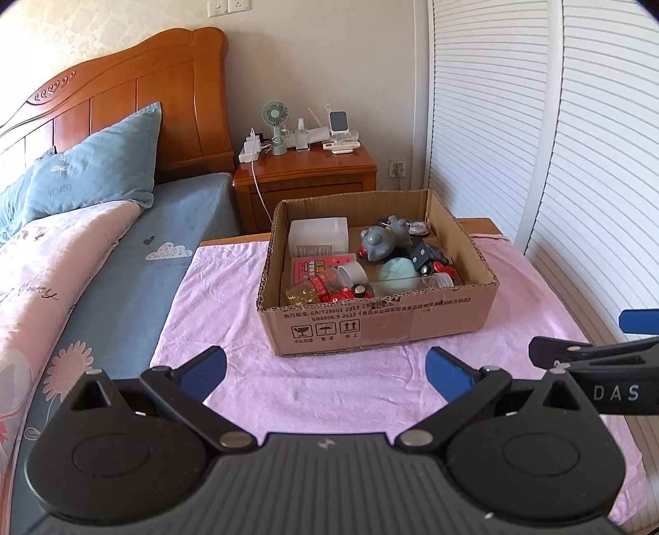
> As seen in the photo, which lies farther from the camera: the small fan or the cardboard box?
the small fan
> Does the pink cloth at (378, 389) or the white plastic container at (323, 236) sit farther from the camera?
Probably the white plastic container.
> Give an estimate of the overall length of the white plastic container at (323, 236). (Unit: centimeters) Round it.
It's 8 centimeters long.
